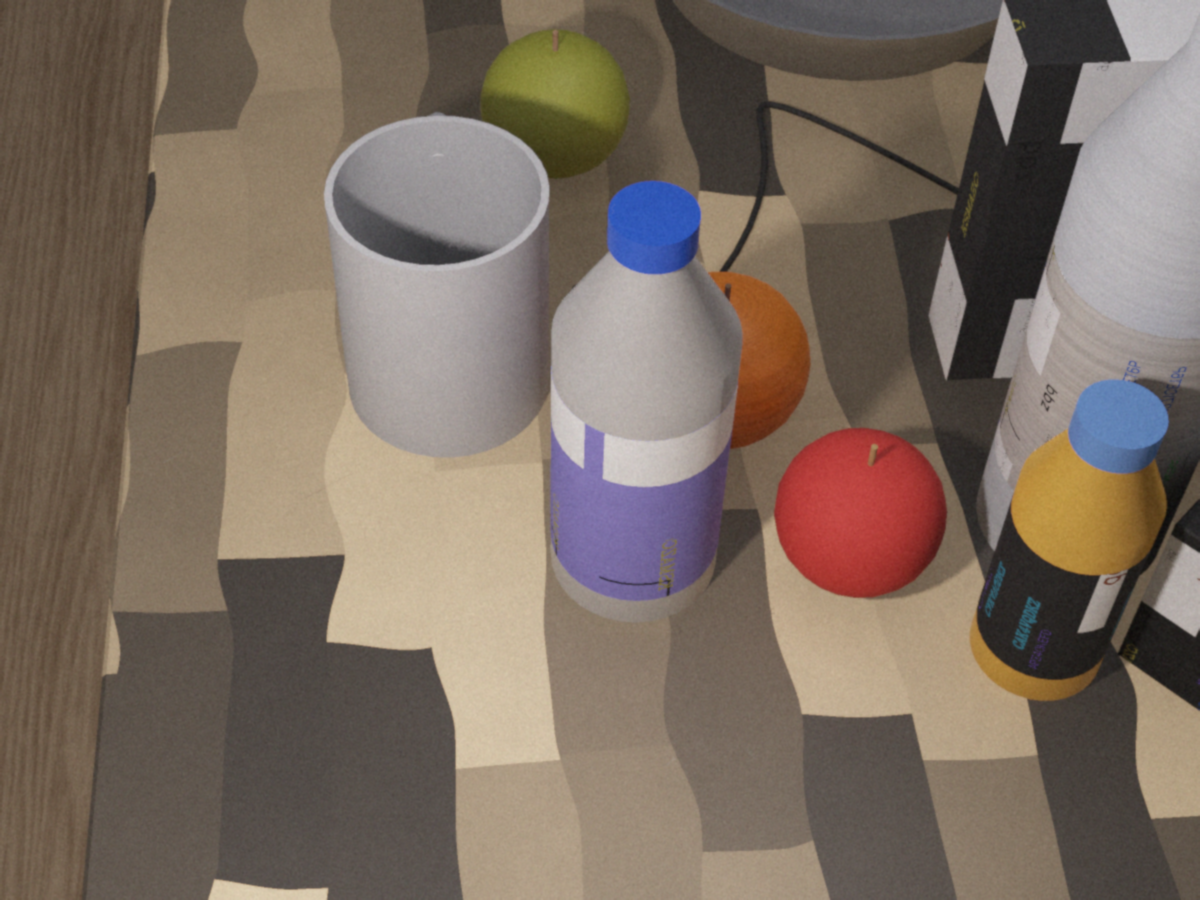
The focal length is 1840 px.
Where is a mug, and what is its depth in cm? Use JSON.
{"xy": [449, 323], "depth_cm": 70.6}
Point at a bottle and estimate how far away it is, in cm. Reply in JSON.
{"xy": [1073, 545], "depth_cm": 62.8}
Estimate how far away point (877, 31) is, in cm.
94.6
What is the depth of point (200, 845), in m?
0.657
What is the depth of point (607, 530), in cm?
67.7
